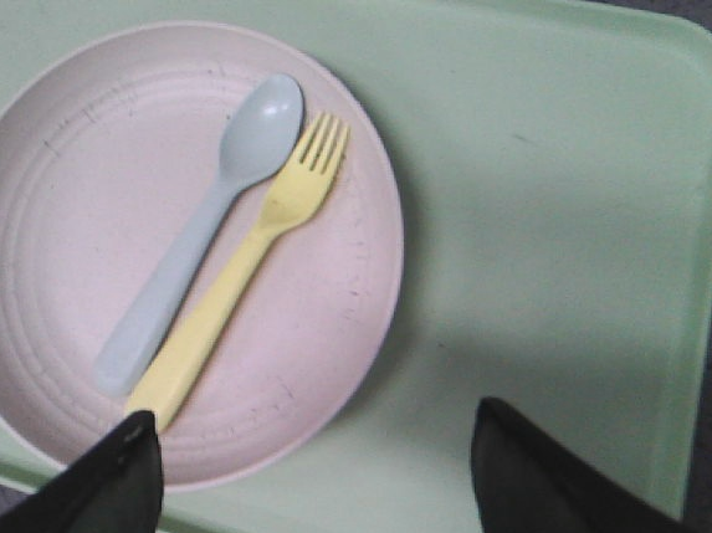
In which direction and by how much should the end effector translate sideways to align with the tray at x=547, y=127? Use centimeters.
right by 10.0

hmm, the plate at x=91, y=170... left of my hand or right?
left

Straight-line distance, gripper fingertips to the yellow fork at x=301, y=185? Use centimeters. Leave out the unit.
17.2

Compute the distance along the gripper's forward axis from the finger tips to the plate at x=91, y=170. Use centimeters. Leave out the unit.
19.4

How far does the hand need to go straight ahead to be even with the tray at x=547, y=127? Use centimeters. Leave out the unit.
18.5

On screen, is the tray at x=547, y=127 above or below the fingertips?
above

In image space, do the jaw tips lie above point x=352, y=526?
yes

